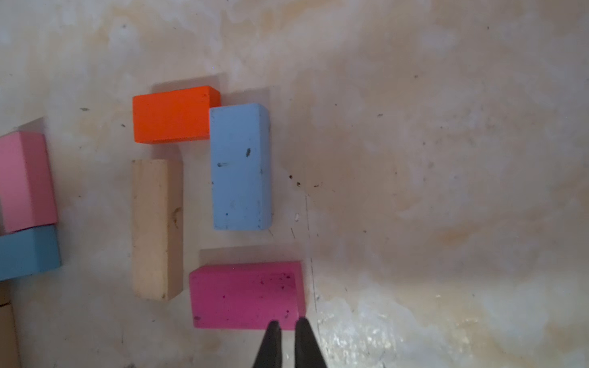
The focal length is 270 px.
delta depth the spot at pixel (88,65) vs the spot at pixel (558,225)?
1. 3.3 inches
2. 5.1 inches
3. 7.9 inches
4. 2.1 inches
4.
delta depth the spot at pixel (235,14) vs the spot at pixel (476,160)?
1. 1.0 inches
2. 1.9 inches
1.
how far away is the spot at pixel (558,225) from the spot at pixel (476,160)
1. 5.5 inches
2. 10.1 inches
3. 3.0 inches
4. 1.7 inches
4.
